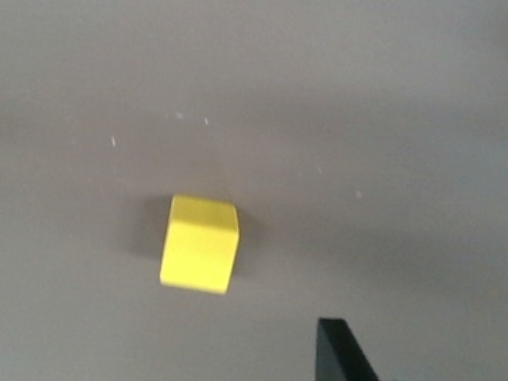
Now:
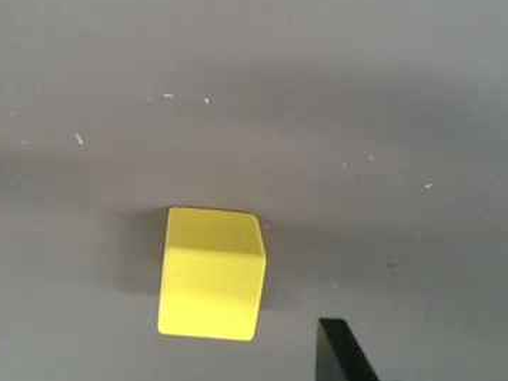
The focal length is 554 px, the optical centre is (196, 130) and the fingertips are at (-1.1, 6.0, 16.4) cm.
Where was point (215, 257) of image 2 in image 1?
[205, 229]
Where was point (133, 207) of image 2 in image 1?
[145, 193]
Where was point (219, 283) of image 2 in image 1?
[205, 248]
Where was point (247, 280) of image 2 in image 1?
[225, 248]
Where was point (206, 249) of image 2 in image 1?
[198, 223]
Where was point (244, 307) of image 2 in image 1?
[222, 268]
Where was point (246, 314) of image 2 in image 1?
[222, 272]
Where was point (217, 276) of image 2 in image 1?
[205, 243]
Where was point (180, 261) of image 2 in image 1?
[179, 230]
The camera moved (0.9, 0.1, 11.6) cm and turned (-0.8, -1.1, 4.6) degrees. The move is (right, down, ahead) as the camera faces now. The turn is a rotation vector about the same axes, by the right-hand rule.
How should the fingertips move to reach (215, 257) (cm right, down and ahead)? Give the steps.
In image 1: (205, 229)
Lens distortion: small
Without the rotation = (205, 229) rotated by (0.8, 1.1, -4.6) degrees = (223, 220)
Shift in y = 220 - 257 = -37 px
Pixels from centre = 220 - 130 = 90 px
Depth = (focal length × move down - pixels from centre × move ahead) / shift = (554 × 0.1 - 90 × 11.6) / (-37) = (55.4 - 1044) / (-37) = -988.6 / (-37) = 26.7 cm
Right of the camera = (x - centre x) × depth / focal length = (215 - 196) × 26.7 / 554 = 0.9 cm
Down from the camera = (y - centre y) × depth / focal length = (257 - 130) × 26.7 / 554 = 6.1 cm
From the fingertips = (right, down, depth) - fingertips = (0.9, 6.1, 26.7) - (-1.1, 6.0, 16.4) = (2.0, 0.1, 10.3) cm
Between the fingers? no
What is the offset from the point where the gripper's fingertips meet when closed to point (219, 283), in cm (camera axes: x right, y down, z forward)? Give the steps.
In image 1: (205, 248)
Lens distortion: small
Without the rotation = (205, 248) rotated by (0.8, 1.1, -4.6) degrees = (225, 238)
Shift in y = 238 - 283 = -45 px
Pixels from centre = 238 - 130 = 108 px
Depth = (focal length × move down - pixels from centre × move ahead) / shift = (554 × 0.1 - 108 × 11.6) / (-45) = (55.4 - 1252.8) / (-45) = -1197.4 / (-45) = 26.6 cm
Right of the camera = (x - centre x) × depth / focal length = (219 - 196) × 26.6 / 554 = 1.1 cm
Down from the camera = (y - centre y) × depth / focal length = (283 - 130) × 26.6 / 554 = 7.3 cm
From the fingertips = (right, down, depth) - fingertips = (1.1, 7.3, 26.6) - (-1.1, 6.0, 16.4) = (2.2, 1.3, 10.2) cm
Between the fingers? no
